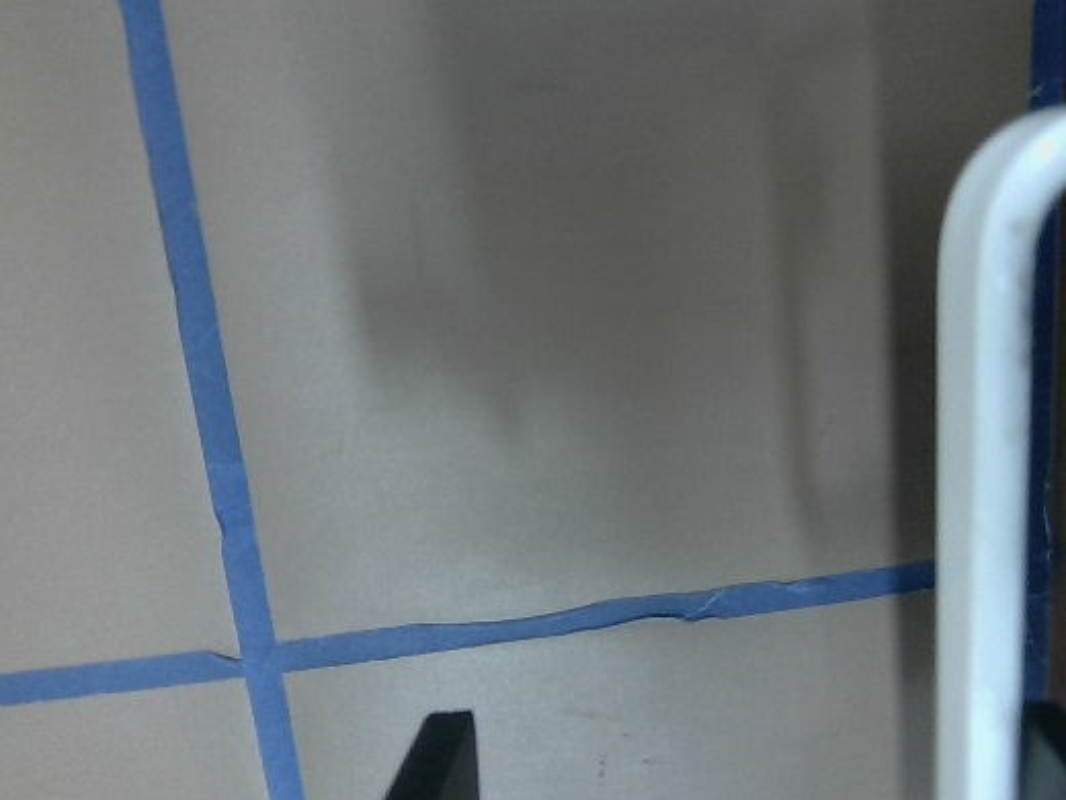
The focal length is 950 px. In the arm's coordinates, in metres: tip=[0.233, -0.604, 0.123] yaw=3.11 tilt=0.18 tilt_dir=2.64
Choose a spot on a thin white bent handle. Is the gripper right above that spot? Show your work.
Thin white bent handle: pixel (1005, 195)
Going straight down, the gripper lands at: (635, 506)
Gap right in the picture ≈ 0.047 m
Gap up in the picture ≈ 0.089 m
Picture right, in the arm's axes = (cos(yaw), sin(yaw)) = (cos(3.11), sin(3.11)) = (-1.000, 0.032)
Picture up, in the arm's axes = (-sin(yaw), cos(yaw)) = (-0.032, -1.000)
Move = gap right × picture right + gap up × picture up = 0.047 × (-1.000, 0.032) + 0.089 × (-0.032, -1.000) = (-0.050, -0.087) m
New position = tip + move = (0.233, -0.604) + (-0.050, -0.087) = (0.183, -0.691) m
Distance to move = √((-0.050)² + (-0.087)²) = 0.100 m
Lined up (within 0.02 m)? 0.100 ≥ 0.02, so no
